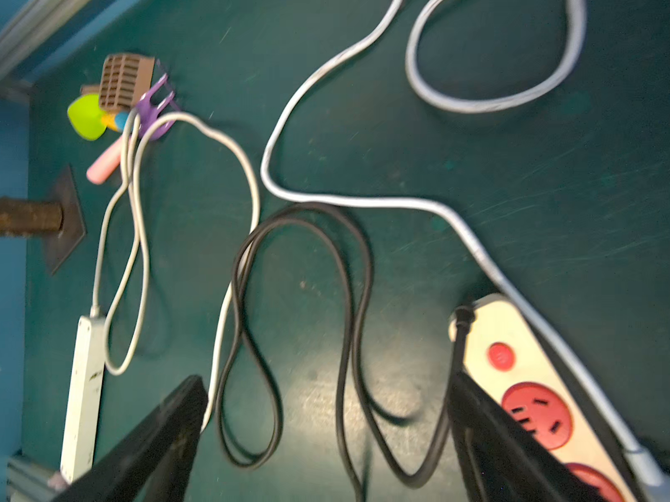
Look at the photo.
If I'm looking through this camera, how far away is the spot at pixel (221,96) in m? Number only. 0.336
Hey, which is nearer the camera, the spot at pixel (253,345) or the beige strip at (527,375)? beige strip at (527,375)
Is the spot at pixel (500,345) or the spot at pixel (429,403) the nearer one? spot at pixel (500,345)
